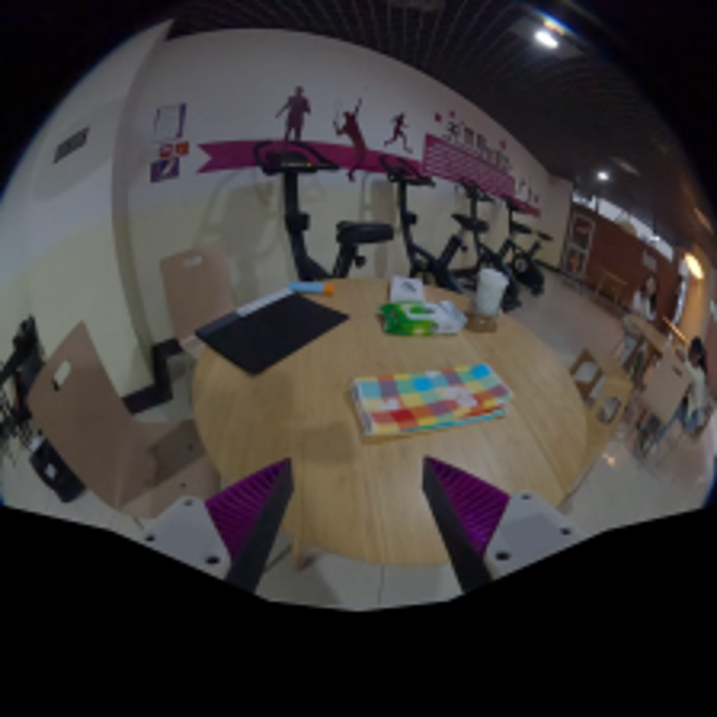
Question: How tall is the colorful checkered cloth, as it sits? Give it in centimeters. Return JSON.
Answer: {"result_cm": 2.5}

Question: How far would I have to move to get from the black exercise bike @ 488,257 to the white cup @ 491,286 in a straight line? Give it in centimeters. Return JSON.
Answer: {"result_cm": 282.0}

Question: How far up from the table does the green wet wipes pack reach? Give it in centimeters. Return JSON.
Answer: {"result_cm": 3.7}

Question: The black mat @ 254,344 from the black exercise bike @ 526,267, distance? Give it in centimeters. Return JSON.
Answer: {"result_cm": 470.6}

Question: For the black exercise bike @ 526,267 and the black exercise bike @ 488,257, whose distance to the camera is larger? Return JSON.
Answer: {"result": "black exercise bike @ 526,267"}

